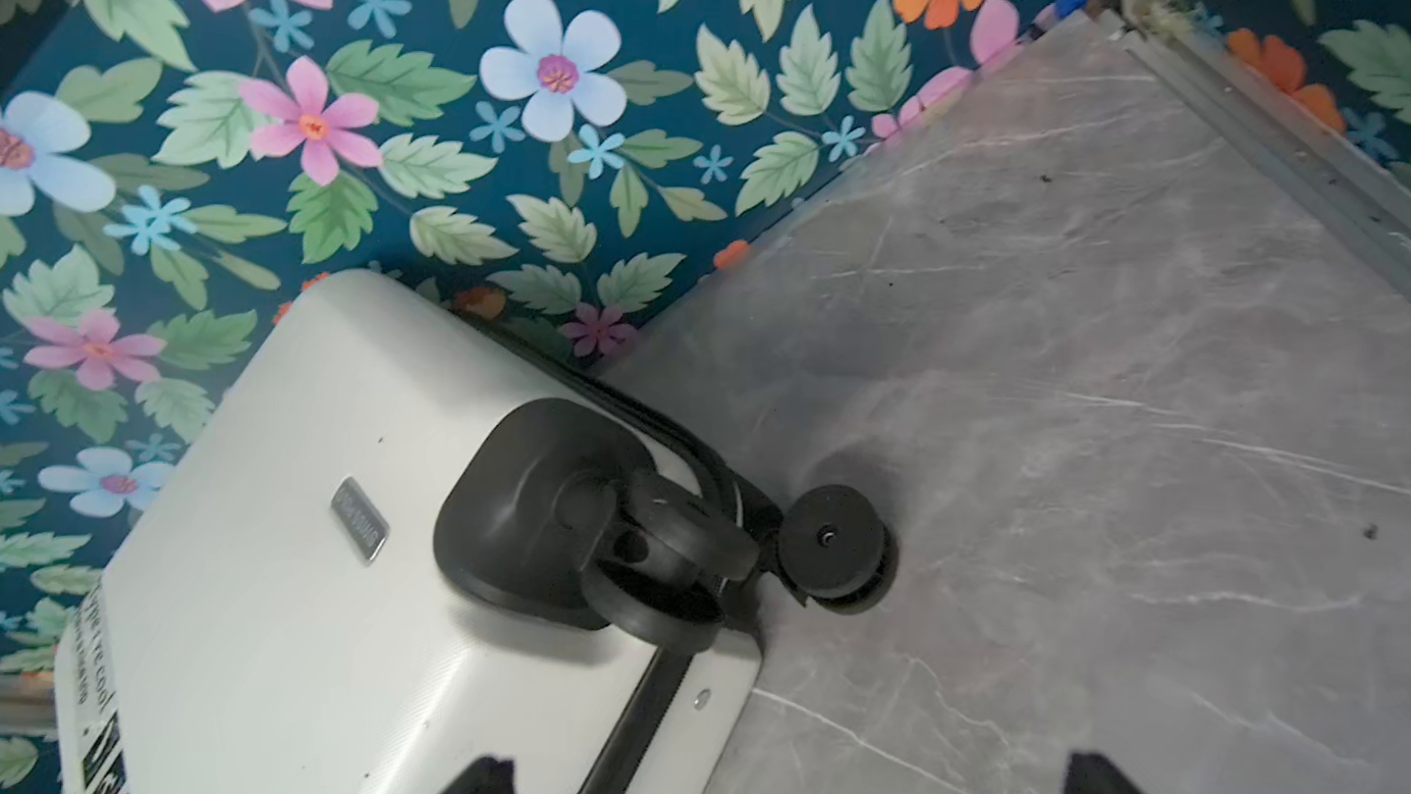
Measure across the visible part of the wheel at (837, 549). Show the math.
True span ≈ 5.9 cm
Edges: (788, 583), (881, 519)
Apparent span = √((881 - 788)² + (583 - 519)²) = 113 px
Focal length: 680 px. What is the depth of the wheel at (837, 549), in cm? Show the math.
Depth = focal length × true span / apparent span = 680 × 5.9 / 113 = 35.5 cm
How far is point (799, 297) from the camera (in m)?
0.495
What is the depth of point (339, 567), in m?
0.288
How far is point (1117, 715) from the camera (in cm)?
30.8
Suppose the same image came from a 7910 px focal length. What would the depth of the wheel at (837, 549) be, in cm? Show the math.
Depth = focal length × true span / apparent span = 7910 × 5.9 / 113 = 413.0 cm
